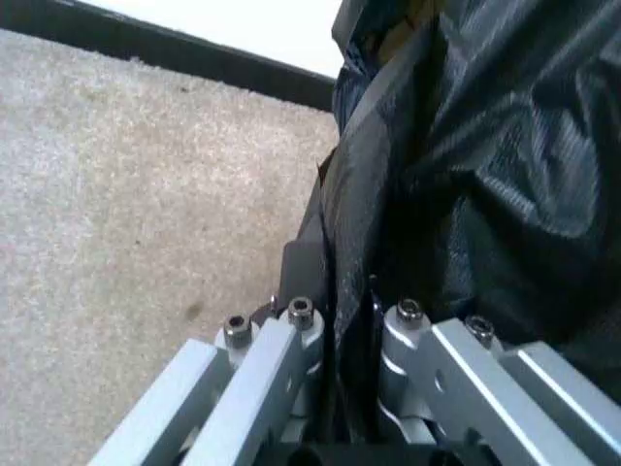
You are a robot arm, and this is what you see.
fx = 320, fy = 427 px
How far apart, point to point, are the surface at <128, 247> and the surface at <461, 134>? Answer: 35.5 centimetres
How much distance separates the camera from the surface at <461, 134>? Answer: 11.5 centimetres
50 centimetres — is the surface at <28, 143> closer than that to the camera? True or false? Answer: True
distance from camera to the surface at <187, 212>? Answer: 39.8 centimetres
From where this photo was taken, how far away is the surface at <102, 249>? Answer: 34.3 centimetres
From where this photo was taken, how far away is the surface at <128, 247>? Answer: 35.4 centimetres
